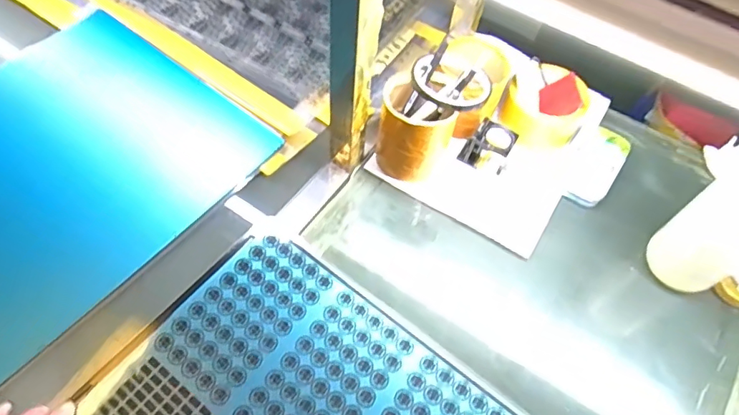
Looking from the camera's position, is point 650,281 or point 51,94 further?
point 51,94

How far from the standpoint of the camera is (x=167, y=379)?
44.3cm

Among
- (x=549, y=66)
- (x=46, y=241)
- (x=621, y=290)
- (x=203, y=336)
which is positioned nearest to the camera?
(x=203, y=336)

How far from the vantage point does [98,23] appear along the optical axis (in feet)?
2.22

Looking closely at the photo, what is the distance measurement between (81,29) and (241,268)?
0.43 m

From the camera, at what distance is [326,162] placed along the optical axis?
0.59m

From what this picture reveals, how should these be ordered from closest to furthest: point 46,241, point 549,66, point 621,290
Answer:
point 621,290
point 549,66
point 46,241

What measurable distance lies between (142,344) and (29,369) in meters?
0.10

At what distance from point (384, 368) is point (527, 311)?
162 mm

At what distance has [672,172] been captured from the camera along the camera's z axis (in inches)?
24.69

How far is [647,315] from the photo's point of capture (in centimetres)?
53.2

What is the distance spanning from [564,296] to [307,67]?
0.42 meters

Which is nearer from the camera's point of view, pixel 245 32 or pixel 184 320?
pixel 184 320

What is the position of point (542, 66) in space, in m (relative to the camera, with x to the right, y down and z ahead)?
(0.217, -0.178, 0.626)

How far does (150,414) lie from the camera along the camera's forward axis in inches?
16.89

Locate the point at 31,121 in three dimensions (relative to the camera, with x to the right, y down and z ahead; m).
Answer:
(-0.455, -0.116, 0.671)

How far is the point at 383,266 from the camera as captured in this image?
523 millimetres

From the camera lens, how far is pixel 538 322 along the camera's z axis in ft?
1.67

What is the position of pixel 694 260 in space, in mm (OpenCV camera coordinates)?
(329, 54, 503)

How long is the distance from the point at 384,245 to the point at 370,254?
2.0 cm

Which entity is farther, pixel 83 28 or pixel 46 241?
pixel 46 241

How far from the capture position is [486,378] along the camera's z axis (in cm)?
46.7

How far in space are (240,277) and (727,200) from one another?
1.550ft
